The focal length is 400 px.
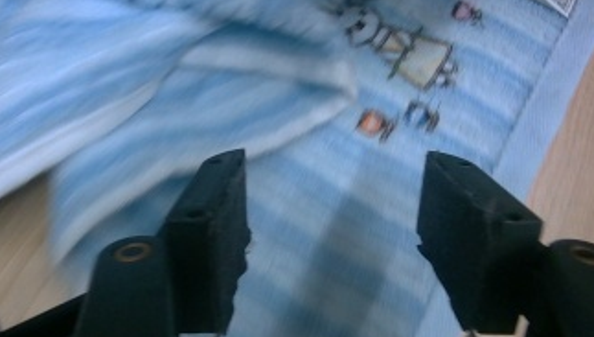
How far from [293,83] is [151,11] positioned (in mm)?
56

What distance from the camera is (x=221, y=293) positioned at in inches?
2.99

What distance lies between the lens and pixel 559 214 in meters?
0.134

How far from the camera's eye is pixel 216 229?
0.072 m

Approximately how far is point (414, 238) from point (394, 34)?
78 mm

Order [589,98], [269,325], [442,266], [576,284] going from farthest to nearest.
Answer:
[589,98] → [269,325] → [442,266] → [576,284]

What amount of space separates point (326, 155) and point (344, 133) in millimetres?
11

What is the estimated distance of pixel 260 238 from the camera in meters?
0.130

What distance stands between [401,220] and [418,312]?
1.15 inches

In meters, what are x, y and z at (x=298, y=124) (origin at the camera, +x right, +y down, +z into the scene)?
(0.001, -0.016, 0.141)

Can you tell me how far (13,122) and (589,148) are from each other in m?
0.196

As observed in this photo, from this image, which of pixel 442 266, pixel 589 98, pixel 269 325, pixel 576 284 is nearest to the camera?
pixel 576 284

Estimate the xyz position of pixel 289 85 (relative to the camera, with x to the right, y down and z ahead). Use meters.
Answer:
(-0.003, -0.030, 0.146)

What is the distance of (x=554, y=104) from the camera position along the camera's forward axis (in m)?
0.146

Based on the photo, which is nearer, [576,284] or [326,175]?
[576,284]

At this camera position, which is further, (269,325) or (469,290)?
(269,325)

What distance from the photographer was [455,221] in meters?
0.083

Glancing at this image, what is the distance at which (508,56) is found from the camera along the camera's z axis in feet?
0.498

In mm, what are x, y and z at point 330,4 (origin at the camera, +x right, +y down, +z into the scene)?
(13, -64, 156)

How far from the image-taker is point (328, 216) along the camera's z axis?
132 millimetres

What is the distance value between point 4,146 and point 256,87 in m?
0.083

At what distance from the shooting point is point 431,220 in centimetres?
9.4

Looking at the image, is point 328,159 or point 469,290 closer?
point 469,290
